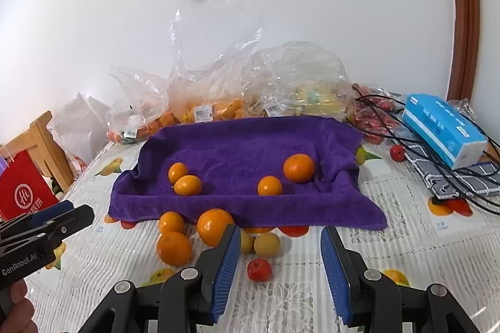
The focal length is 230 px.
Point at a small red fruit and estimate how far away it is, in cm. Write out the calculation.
Pixel: (259, 269)
Endpoints: (246, 271), (272, 268)
Apparent size = sqrt((272 - 246)^2 + (271 - 268)^2) = 26 px
Real size ≈ 2.5 cm
Depth = focal length * real size / apparent size = 230 * 2.5 / 26 = 22.1 cm
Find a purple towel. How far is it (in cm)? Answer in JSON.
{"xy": [239, 150], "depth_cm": 39.2}
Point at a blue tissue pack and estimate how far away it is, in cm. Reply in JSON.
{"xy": [443, 132], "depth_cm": 29.3}
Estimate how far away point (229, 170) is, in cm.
35.1
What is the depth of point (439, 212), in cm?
24.7
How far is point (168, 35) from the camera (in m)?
0.471
